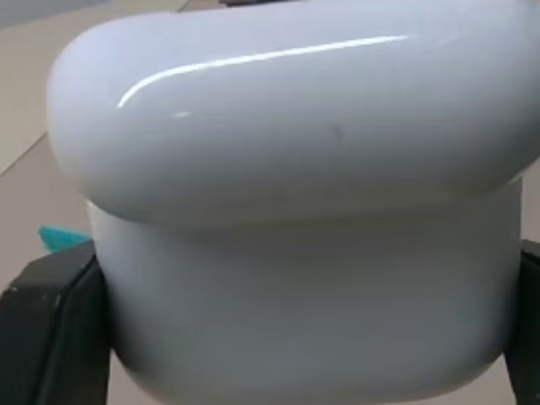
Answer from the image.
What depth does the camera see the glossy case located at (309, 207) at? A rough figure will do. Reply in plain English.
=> Estimated at 3 inches.
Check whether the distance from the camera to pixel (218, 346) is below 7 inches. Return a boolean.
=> true
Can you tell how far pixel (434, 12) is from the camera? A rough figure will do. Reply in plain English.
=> Roughly 3 inches.
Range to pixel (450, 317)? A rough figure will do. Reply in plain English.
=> 3 inches from the camera.
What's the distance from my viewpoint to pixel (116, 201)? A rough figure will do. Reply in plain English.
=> Roughly 3 inches from the viewpoint.
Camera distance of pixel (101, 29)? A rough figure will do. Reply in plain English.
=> Its depth is about 3 inches.
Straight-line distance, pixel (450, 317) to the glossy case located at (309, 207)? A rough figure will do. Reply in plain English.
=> Close to 1 inch.
